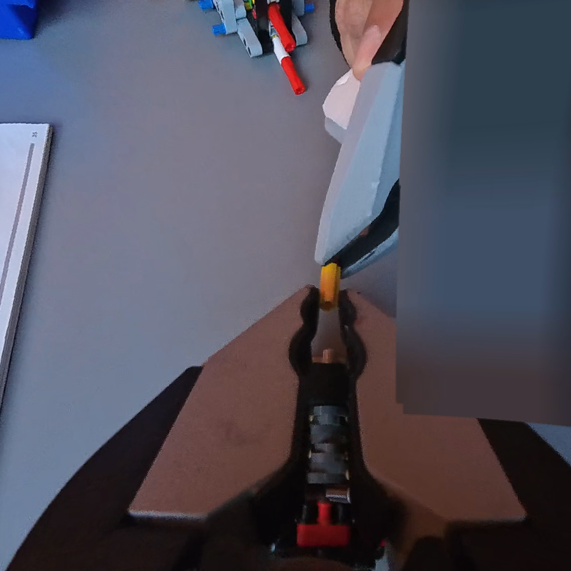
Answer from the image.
The table at <162, 172> is at a depth of 0.261 m.
The segment joining the point at <175, 257> and the point at <224, 199> has a length of 0.046 m.
Relative to the camera, the point at <328, 57> sits at a depth of 0.290 m.
Going straight from the point at <328, 57> to the table at <162, 172> covers 0.137 m.
The camera's distance to the point at <185, 444> comes out to 0.076 m.
